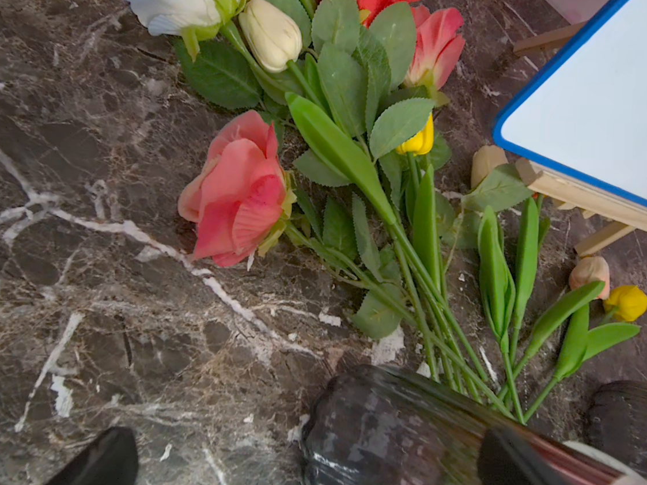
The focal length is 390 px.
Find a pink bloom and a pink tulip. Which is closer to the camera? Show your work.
Pink bloom: pixel (233, 199), depth ≈ 20.4 cm
Pink tulip: pixel (440, 45), depth ≈ 29.7 cm
Comparison: 20.4 < 29.7
Answer: pink bloom
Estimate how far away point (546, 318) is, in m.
0.369
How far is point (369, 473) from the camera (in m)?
0.193
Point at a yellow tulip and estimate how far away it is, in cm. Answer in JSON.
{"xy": [628, 302], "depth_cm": 41.3}
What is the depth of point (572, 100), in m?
0.236
